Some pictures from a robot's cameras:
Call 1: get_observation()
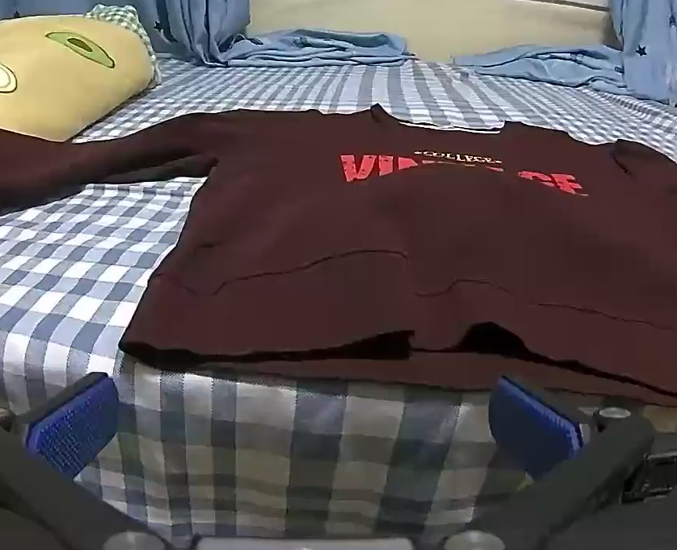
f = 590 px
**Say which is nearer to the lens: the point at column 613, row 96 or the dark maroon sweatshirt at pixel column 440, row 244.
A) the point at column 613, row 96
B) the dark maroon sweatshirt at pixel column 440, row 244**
B)

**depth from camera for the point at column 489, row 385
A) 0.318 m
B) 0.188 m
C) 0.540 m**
A)

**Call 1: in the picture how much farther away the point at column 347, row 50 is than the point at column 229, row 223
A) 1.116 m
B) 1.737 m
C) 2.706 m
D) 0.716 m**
A)

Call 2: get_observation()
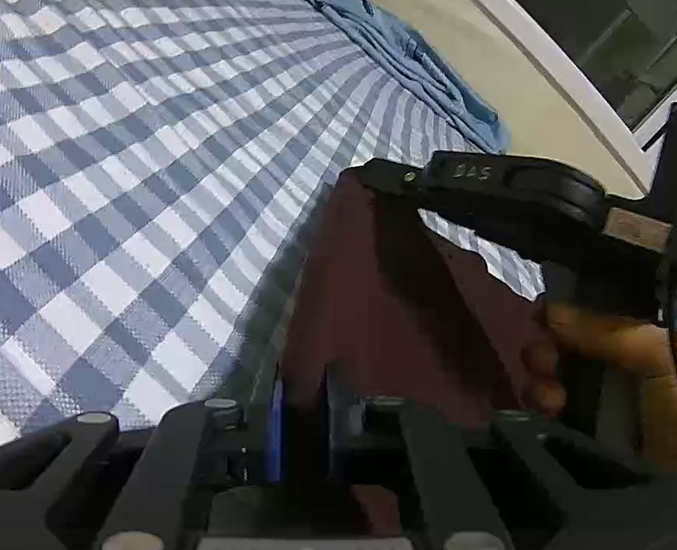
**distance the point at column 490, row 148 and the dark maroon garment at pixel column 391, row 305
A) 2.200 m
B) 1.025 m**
B)

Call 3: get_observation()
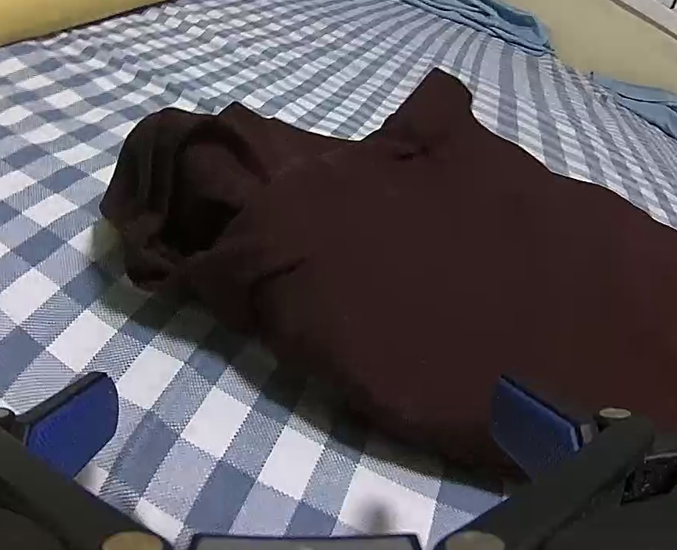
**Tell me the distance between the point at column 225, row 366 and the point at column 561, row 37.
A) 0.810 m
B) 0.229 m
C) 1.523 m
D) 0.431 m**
C)

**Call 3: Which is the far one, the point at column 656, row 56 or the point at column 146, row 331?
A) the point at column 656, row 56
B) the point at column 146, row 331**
A)

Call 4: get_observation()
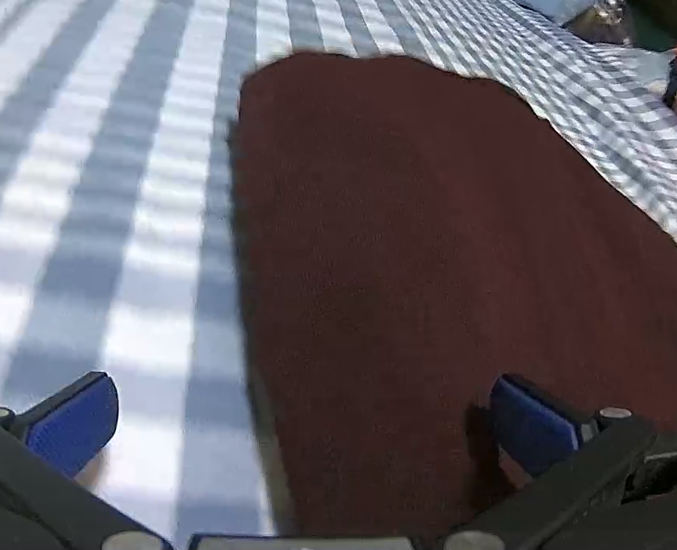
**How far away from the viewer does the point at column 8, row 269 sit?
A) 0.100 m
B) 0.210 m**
B)

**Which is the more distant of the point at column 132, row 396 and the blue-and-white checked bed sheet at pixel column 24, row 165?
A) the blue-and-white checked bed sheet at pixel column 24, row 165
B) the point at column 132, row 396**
A)

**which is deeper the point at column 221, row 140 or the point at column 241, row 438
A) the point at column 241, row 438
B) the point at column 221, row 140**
B)

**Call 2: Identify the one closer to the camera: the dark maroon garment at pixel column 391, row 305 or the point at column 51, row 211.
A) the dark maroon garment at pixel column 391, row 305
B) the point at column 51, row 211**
B)

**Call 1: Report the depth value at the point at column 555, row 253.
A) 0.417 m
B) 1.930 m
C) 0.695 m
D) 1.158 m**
A)

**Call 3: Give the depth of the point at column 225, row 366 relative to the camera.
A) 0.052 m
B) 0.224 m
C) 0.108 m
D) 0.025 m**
B)

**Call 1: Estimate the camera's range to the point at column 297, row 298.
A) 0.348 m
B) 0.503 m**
A)

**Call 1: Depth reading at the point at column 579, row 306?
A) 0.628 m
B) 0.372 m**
B)

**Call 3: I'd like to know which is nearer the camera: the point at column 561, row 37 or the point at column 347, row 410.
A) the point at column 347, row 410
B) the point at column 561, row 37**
A)

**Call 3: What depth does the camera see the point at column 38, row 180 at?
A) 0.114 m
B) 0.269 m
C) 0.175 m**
B)

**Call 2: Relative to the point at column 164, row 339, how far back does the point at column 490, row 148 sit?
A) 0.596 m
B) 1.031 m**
B)

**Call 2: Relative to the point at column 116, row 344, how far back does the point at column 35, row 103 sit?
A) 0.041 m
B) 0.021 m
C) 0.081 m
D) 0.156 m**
A)

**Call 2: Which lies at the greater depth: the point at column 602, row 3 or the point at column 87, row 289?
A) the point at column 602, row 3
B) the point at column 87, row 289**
A)

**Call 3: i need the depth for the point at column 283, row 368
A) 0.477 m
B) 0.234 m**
B)

